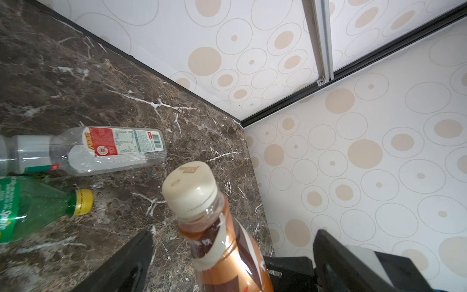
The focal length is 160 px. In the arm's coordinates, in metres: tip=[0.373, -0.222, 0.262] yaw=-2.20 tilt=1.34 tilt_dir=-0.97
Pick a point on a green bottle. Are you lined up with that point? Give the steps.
Green bottle: at (44, 208)
Going straight down, the gripper lands at: (212, 241)
Error right in the image ≈ -0.059 m
Error up in the image ≈ 0.041 m
Image right, in the arm's axes = (cos(yaw), sin(yaw)) = (cos(-2.20), sin(-2.20)) = (-0.589, -0.808)
Image up, in the arm's axes = (-sin(yaw), cos(yaw)) = (0.808, -0.589)
Move = error right × image right + error up × image up = -0.059 × (-0.589, -0.808) + 0.041 × (0.808, -0.589) = (0.068, 0.024) m
New position = tip + move = (0.373, -0.222) + (0.068, 0.024) = (0.441, -0.198) m
Length of the move = √(0.068² + 0.024²) = 0.072 m
Lined up (within 0.02 m)? 0.072 ≥ 0.02, so no
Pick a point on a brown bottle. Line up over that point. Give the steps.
Brown bottle: at (229, 266)
Going straight down, the gripper lands at: (212, 241)
Error right in the image ≈ 0.021 m
Error up in the image ≈ -0.011 m
Image right, in the arm's axes = (cos(yaw), sin(yaw)) = (cos(-2.20), sin(-2.20)) = (-0.589, -0.808)
Image up, in the arm's axes = (-sin(yaw), cos(yaw)) = (0.808, -0.589)
Move = error right × image right + error up × image up = 0.021 × (-0.589, -0.808) + (-0.011) × (0.808, -0.589) = (-0.021, -0.010) m
New position = tip + move = (0.373, -0.222) + (-0.021, -0.010) = (0.352, -0.232) m
Length of the move = √((-0.021)² + (-0.010)²) = 0.023 m
Lined up to begin with (within 0.02 m)? 0.023 ≥ 0.02, so no
